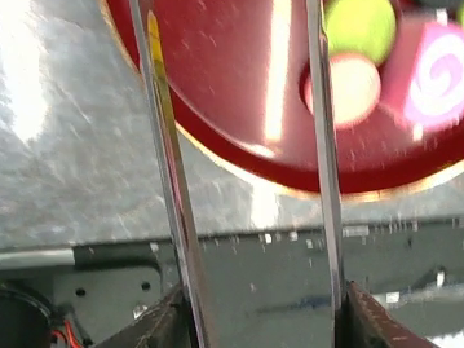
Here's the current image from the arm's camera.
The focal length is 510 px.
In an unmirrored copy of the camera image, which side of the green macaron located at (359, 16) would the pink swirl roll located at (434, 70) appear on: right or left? right
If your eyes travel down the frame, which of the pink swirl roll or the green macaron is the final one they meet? the pink swirl roll
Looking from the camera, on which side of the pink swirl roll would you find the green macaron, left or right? left
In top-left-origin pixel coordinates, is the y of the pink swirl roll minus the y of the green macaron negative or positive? positive
